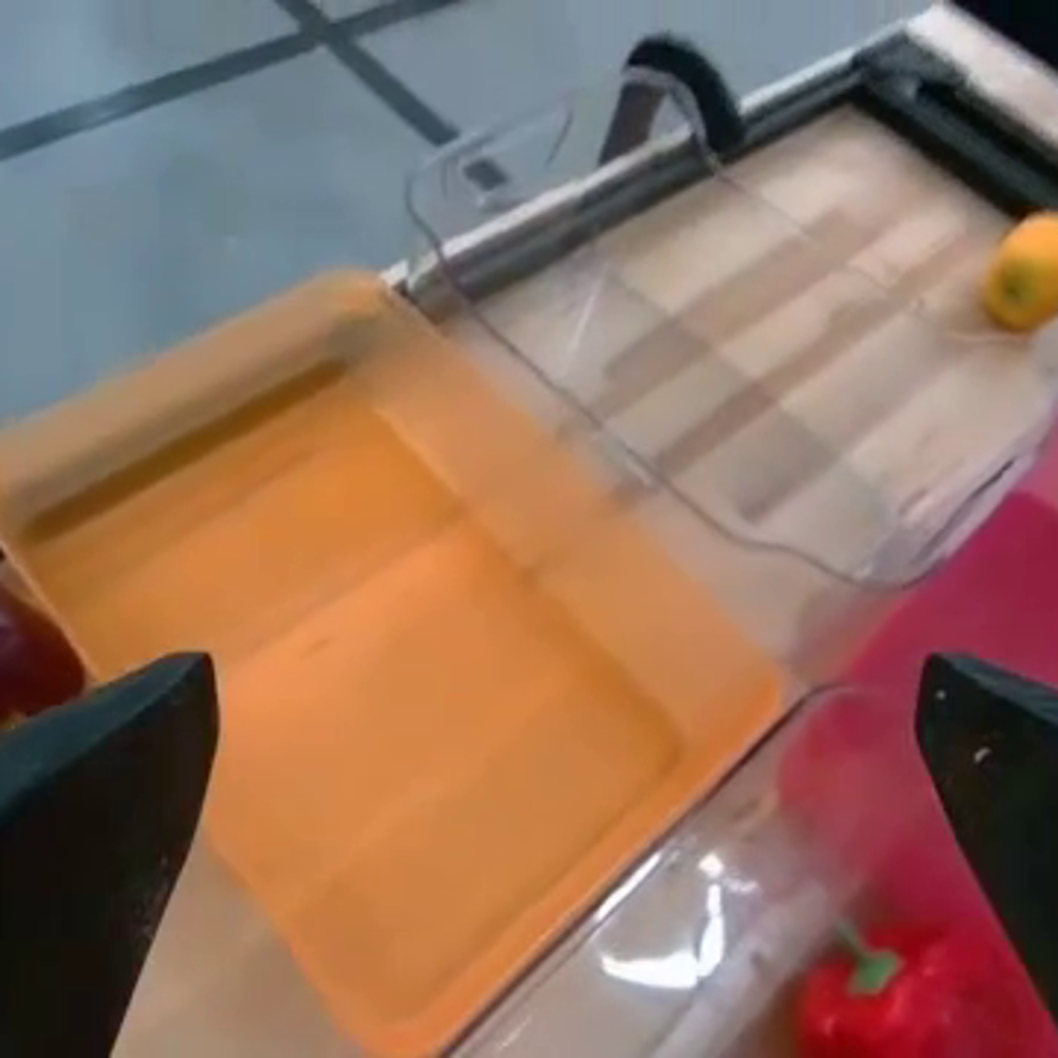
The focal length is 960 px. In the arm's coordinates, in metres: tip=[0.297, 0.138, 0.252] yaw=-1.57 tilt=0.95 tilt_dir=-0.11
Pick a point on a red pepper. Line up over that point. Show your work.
Red pepper: at (906, 997)
Spot straight below the gripper: (411, 1020)
Error right in the image ≈ 0.148 m
Error up in the image ≈ 0.000 m
Image right, in the arm's axes = (cos(yaw), sin(yaw)) = (cos(-1.57), sin(-1.57)) = (0.001, -1.000)
Image up, in the arm's axes = (-sin(yaw), cos(yaw)) = (1.000, 0.001)
Move = error right * image right + error up * image up = 0.148 * (0.001, -1.000) + 0.000 * (1.000, 0.001) = (0.000, -0.148) m
New position = tip + move = (0.297, 0.138) + (0.000, -0.148) = (0.297, -0.010) m
Distance to move = sqrt(0.000^2 + (-0.148)^2) = 0.148 m
Lined up already (within 0.02 m)? 0.148 >= 0.02, so no
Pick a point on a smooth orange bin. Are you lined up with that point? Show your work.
Smooth orange bin: at (292, 504)
Spot straight below the gripper: (411, 1020)
Error right in the image ≈ -0.062 m
Error up in the image ≈ 0.202 m
Image right, in the arm's axes = (cos(yaw), sin(yaw)) = (cos(-1.57), sin(-1.57)) = (0.001, -1.000)
Image up, in the arm's axes = (-sin(yaw), cos(yaw)) = (1.000, 0.001)
Move = error right * image right + error up * image up = -0.062 * (0.001, -1.000) + 0.202 * (1.000, 0.001) = (0.202, 0.062) m
New position = tip + move = (0.297, 0.138) + (0.202, 0.062) = (0.499, 0.200) m
Distance to move = sqrt(0.202^2 + 0.062^2) = 0.211 m
Lined up (within 0.02 m)? 0.211 >= 0.02, so no
